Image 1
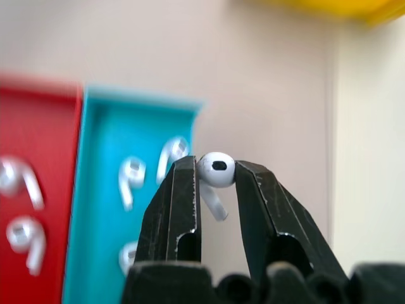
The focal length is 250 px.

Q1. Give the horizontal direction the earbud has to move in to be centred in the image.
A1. right

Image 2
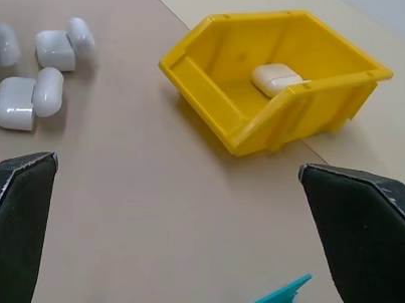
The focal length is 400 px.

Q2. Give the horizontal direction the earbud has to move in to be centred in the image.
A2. right

